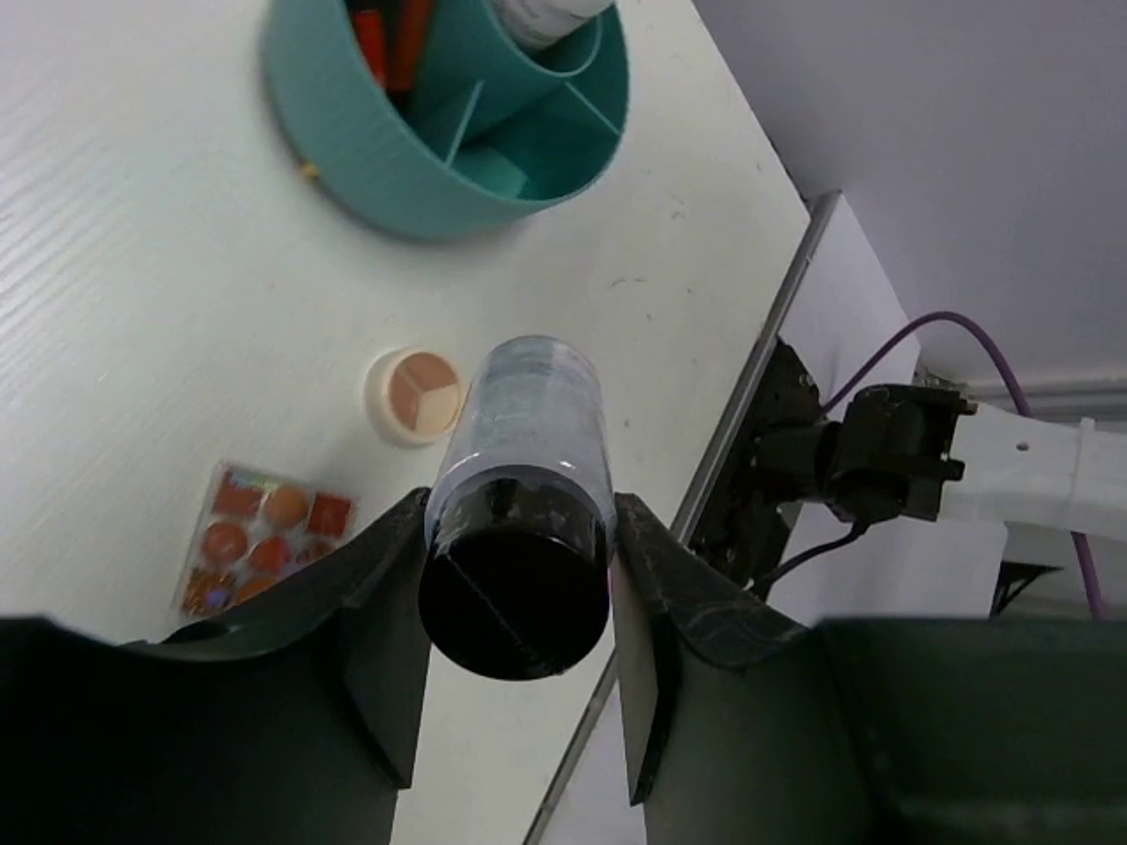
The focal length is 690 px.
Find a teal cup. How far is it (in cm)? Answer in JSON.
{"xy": [451, 185], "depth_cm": 26.9}
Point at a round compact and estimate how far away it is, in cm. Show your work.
Location: (412, 388)
Endpoints: (403, 351), (426, 443)
Size in the image = √((426 − 403)² + (443 − 351)²) = 95 px
Actual size ≈ 4.6 cm
Depth = focal length × actual size ÷ size in the image = 690 × 4.6 ÷ 95 = 33.4 cm
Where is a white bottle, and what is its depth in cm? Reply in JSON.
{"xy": [530, 27], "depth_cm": 25.0}
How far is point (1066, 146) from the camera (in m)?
0.531
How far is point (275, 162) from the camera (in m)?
0.313
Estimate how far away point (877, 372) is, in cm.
68.9
